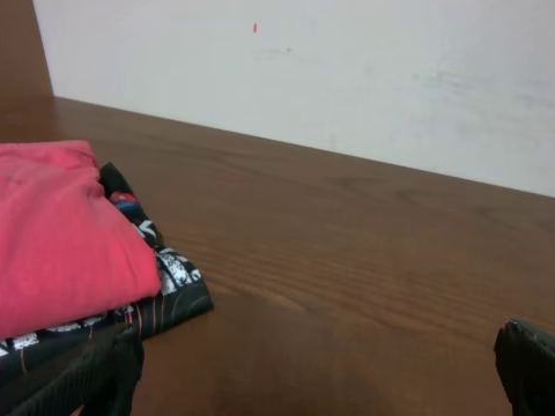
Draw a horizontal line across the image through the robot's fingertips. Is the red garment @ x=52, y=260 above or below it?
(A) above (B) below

(A) above

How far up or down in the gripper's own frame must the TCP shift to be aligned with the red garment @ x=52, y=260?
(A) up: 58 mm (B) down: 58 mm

(B) down: 58 mm

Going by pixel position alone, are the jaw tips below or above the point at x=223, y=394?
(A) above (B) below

(A) above

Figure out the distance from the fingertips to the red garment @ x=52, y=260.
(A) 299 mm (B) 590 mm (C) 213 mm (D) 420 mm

(C) 213 mm

